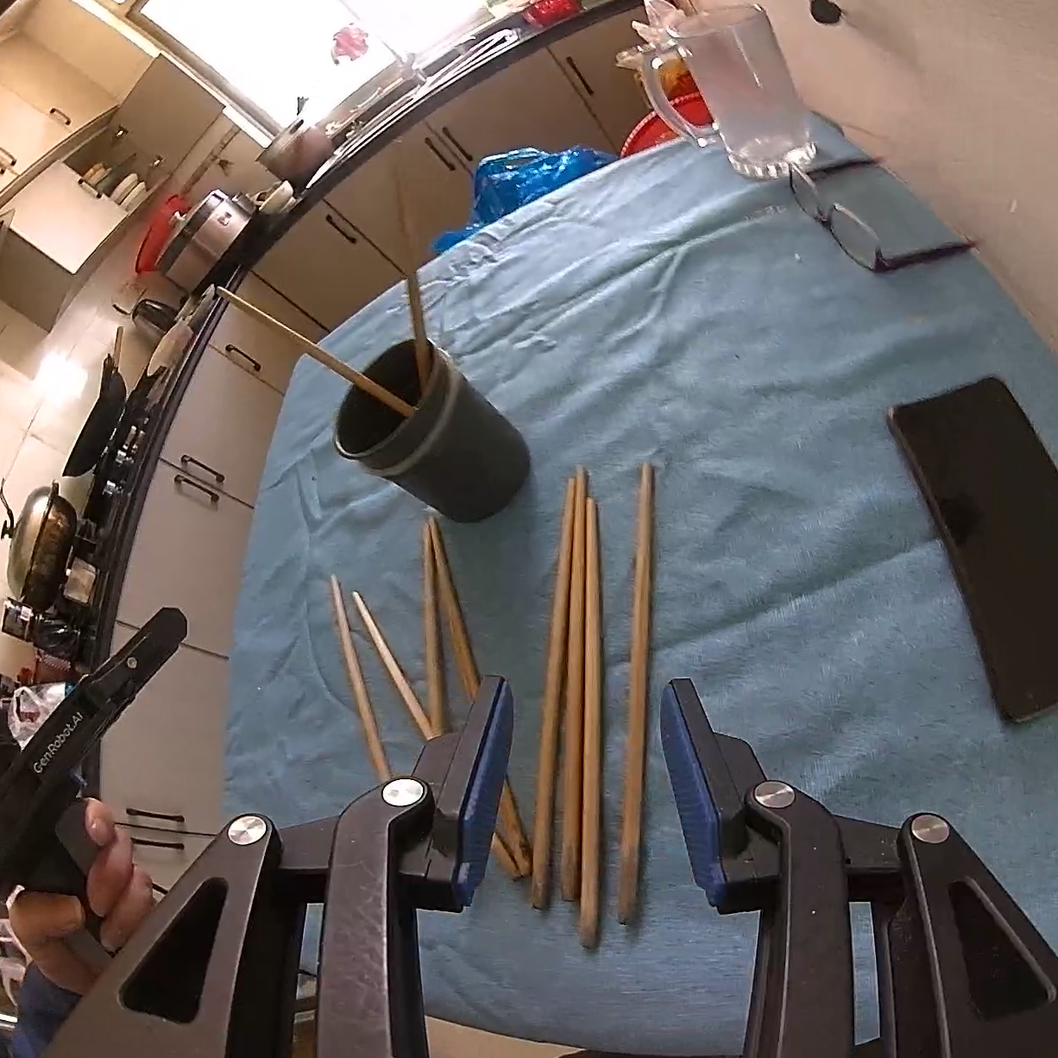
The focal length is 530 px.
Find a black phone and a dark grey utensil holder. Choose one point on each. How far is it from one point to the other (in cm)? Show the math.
Black phone: pixel (1008, 546), depth ≈ 18.0 cm
Dark grey utensil holder: pixel (443, 443), depth ≈ 27.5 cm
Difference across the image ≈ 27.1 cm
Depth difference = 27.5 - 18.0 = 9.5 cm
Distance = √(difference across the image² + depth difference²) = √(27.1² + 9.5²) = 28.7 cm
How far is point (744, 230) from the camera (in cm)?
32.8
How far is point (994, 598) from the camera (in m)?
0.177
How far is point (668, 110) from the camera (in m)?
0.333
